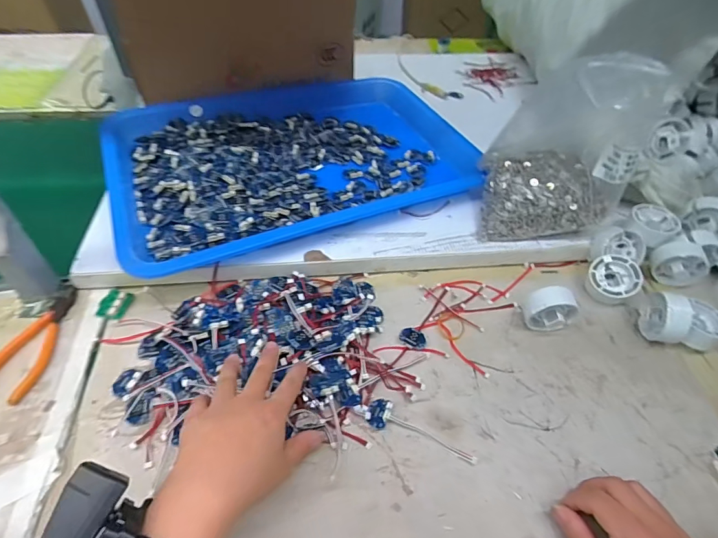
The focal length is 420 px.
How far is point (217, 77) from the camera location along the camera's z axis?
0.654m

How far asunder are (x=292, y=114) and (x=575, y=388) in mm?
582

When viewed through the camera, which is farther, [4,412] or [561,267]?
[561,267]

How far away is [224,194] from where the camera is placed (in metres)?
0.537

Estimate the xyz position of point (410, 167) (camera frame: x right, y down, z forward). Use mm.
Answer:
(77, -152, 626)

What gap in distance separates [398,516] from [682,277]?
0.444 m

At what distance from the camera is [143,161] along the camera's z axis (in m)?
0.572

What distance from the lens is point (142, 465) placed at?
14.31 inches

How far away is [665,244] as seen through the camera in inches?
20.17

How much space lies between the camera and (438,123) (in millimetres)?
691

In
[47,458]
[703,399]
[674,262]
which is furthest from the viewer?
[674,262]

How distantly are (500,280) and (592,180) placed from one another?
0.158 m

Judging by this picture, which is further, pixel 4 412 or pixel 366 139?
pixel 366 139

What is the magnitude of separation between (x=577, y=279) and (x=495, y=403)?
0.217 m

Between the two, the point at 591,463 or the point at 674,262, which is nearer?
the point at 591,463

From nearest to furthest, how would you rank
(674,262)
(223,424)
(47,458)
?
1. (223,424)
2. (47,458)
3. (674,262)

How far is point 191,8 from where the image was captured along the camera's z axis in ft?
1.860

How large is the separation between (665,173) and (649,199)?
0.054 meters

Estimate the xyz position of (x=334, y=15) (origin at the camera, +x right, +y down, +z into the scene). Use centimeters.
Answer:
(-3.8, -38.8, 64.3)

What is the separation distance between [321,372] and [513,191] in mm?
316

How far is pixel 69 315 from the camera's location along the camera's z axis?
464 millimetres

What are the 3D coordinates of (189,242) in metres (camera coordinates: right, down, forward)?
(-0.199, -0.032, 0.493)

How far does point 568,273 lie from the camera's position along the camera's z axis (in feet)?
1.740
